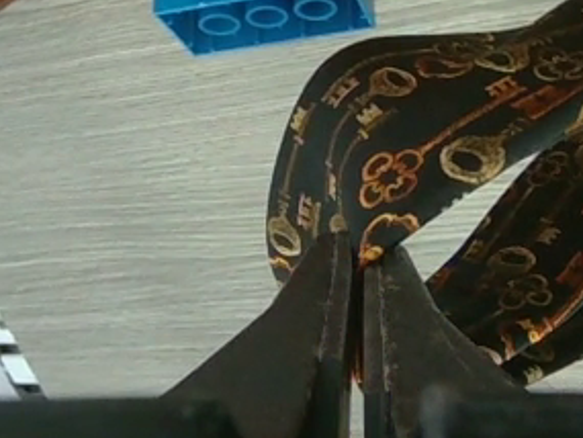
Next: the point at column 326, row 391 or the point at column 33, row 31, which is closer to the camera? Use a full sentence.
Between the point at column 326, row 391 and the point at column 33, row 31, the lens is nearest to the point at column 326, row 391.
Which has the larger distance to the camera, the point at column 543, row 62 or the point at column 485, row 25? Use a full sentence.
Checking the point at column 543, row 62 against the point at column 485, row 25, the farther from the camera turns out to be the point at column 485, row 25.
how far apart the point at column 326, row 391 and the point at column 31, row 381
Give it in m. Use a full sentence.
A string stretched from the point at column 326, row 391 to the point at column 31, row 381 would measure 0.475 m.
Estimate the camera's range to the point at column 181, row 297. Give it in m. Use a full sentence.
The estimated depth of the point at column 181, row 297 from the camera is 0.421 m.
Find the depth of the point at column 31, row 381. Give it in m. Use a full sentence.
The distance from the camera to the point at column 31, row 381 is 0.527 m.
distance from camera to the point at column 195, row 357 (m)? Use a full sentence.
The estimated depth of the point at column 195, row 357 from the camera is 0.442 m.
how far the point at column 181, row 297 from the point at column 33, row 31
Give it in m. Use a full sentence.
A string stretched from the point at column 181, row 297 to the point at column 33, row 31 would measure 0.137 m.
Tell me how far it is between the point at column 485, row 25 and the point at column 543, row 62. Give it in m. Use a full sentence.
The distance separating the point at column 485, row 25 and the point at column 543, row 62 is roughly 0.136 m.
